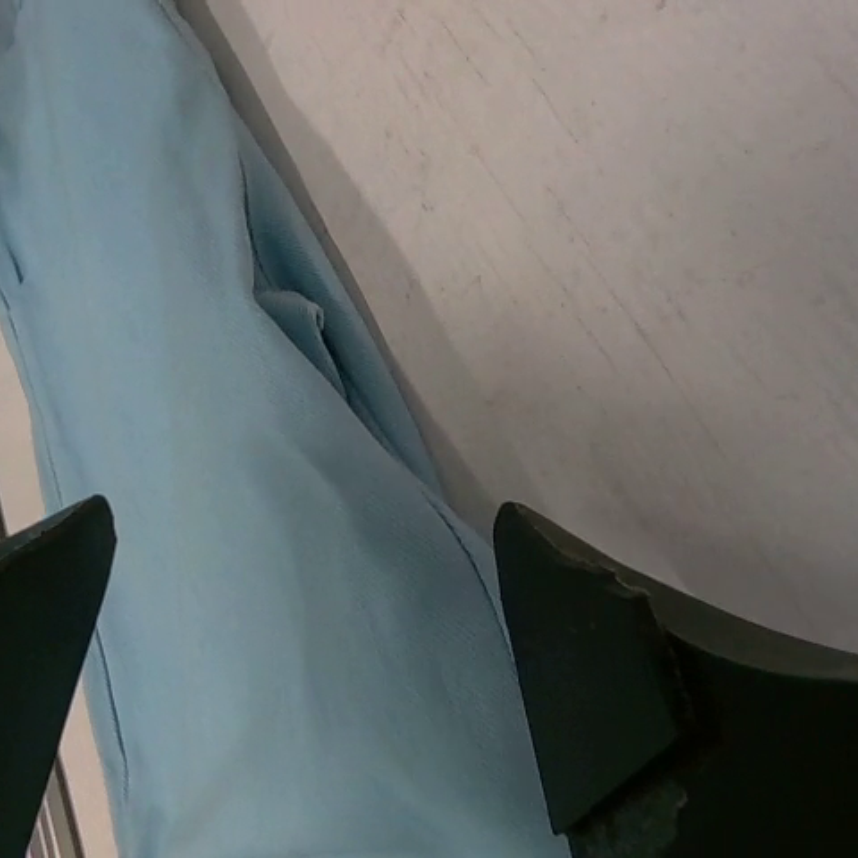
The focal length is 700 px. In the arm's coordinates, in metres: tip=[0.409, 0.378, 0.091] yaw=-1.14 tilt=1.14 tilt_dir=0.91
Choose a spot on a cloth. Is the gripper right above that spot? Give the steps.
Cloth: pixel (302, 689)
Going straight down, the gripper lands at: (446, 510)
Offset right in the picture ≈ -0.054 m
Offset up in the picture ≈ -0.059 m
Picture right, in the arm's axes = (cos(yaw), sin(yaw)) = (cos(-1.14), sin(-1.14)) = (0.418, -0.909)
Picture up, in the arm's axes = (-sin(yaw), cos(yaw)) = (0.909, 0.418)
Move = offset right × picture right + offset up × picture up = -0.054 × (0.418, -0.909) + (-0.059) × (0.909, 0.418) = (-0.076, 0.024) m
New position = tip + move = (0.409, 0.378) + (-0.076, 0.024) = (0.333, 0.402) m
Length of the move = √((-0.076)² + 0.024²) = 0.080 m
Lined up (within 0.02 m)? 0.080 ≥ 0.02, so no
